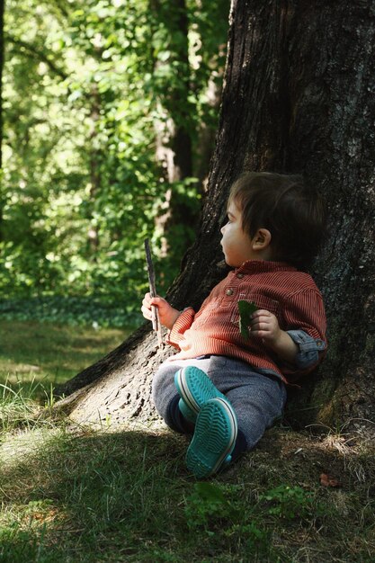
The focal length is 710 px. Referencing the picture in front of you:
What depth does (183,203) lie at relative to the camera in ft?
36.4

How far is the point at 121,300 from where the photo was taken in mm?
11477

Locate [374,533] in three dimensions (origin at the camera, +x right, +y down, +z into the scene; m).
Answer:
(0.66, 0.89, 2.48)

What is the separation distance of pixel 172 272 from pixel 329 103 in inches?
288

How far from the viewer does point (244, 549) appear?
231cm

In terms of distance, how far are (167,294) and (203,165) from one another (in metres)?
9.55

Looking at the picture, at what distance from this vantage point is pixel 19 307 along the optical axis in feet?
35.6

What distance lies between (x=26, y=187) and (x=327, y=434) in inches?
570

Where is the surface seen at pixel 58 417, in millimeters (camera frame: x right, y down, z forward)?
(-651, 684, 3545)

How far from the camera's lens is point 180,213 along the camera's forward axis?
440 inches

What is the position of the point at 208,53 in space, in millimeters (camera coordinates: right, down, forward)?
(334, -3680, 11391)

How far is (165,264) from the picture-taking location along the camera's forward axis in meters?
10.7

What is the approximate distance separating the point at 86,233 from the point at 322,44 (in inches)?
895

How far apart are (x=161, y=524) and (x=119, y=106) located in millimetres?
8875

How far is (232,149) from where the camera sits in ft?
12.2

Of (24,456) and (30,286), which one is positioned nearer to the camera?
(24,456)

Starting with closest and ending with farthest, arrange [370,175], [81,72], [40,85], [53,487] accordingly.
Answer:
[53,487] → [370,175] → [81,72] → [40,85]

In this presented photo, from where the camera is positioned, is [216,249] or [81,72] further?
[81,72]

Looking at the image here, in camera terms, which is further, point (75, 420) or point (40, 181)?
point (40, 181)

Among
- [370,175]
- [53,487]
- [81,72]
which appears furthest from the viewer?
[81,72]

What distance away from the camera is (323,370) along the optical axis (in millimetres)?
3227

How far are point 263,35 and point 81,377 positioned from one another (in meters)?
2.08

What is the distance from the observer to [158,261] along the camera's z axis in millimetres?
10719
